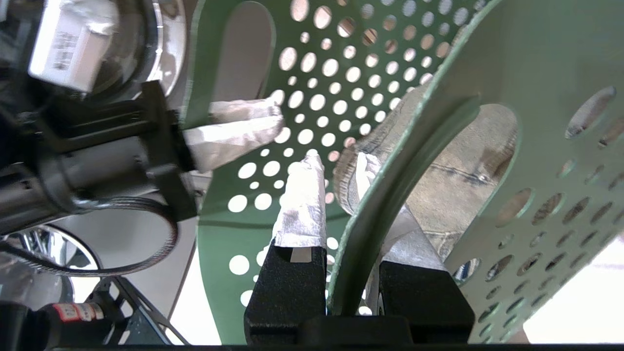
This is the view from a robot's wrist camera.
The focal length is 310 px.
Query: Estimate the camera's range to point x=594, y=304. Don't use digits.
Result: Fifty-three centimetres.
